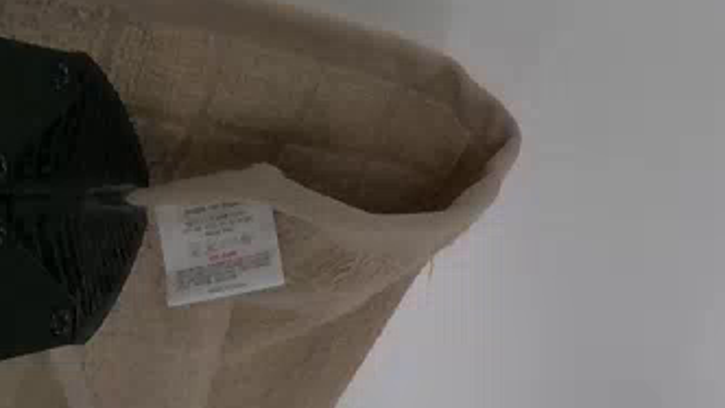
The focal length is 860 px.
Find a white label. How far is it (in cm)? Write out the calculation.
Position in the image: (219, 247)
Opposite edges: (164, 257), (279, 244)
Apparent span = sqrt((279 - 164)**2 + (257 - 244)**2) = 116 px
Physical span ~ 3.6 cm
Distance from the camera = focal length * physical span / apparent span = 860 * 3.6 / 116 = 26.7 cm
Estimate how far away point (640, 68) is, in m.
0.30
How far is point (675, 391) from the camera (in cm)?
46.6
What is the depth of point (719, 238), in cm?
38.7
